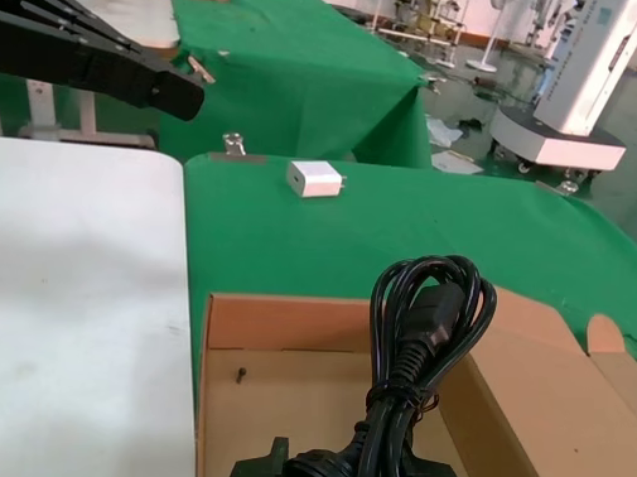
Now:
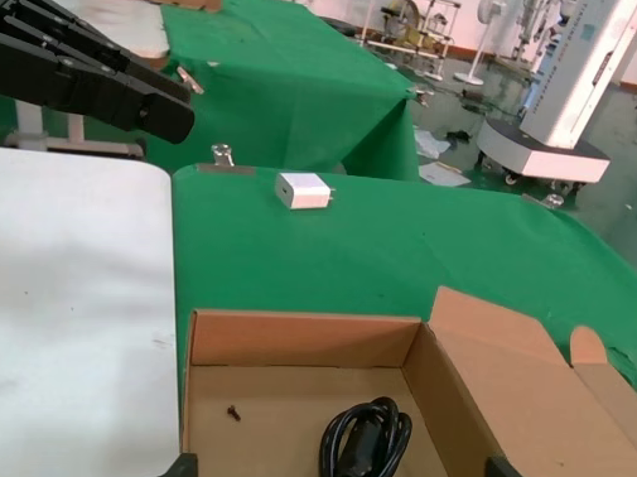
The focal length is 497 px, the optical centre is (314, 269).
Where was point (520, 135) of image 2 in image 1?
[533, 123]
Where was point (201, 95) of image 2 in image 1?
[212, 84]
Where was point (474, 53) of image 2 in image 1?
[487, 40]
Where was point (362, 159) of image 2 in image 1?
[374, 148]
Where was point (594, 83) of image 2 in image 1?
[610, 69]
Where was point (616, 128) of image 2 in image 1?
[632, 114]
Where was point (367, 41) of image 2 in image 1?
[378, 28]
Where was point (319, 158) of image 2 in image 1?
[331, 146]
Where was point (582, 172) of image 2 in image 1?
[597, 159]
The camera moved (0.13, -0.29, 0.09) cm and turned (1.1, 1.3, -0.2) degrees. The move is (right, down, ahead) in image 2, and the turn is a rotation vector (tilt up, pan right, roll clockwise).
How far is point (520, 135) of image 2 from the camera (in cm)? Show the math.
In image 1: (533, 123)
Lens distortion: small
With the camera's turn undone = (533, 123) rotated by (-1.1, -1.3, 0.2) degrees = (519, 135)
Parallax in x = 519 − 520 = -1 px, too small to triangulate
Estimated depth ≈ 298.3 cm
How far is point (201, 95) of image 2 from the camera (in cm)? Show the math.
In image 1: (212, 84)
Lens distortion: small
With the camera's turn undone = (212, 84) rotated by (-1.1, -1.3, 0.2) degrees = (202, 94)
Parallax in x = 202 − 201 = 1 px, too small to triangulate
Estimated depth ≈ 104.7 cm
